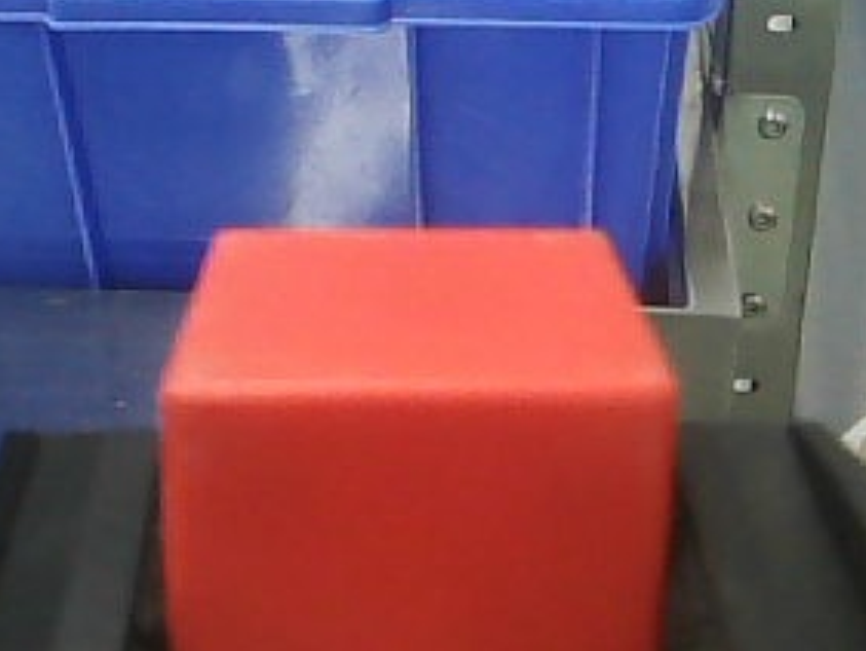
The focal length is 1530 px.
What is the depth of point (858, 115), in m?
0.835
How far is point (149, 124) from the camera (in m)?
0.560
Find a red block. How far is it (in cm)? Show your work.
Pixel: (420, 424)
Edge pixels: (164, 530), (667, 530)
Apparent size = 667 − 164 = 503 px
Physical size ≈ 3.2 cm
Depth = focal length × physical size ÷ apparent size = 1530 × 3.2 ÷ 503 = 9.7 cm
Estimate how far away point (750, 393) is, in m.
0.742
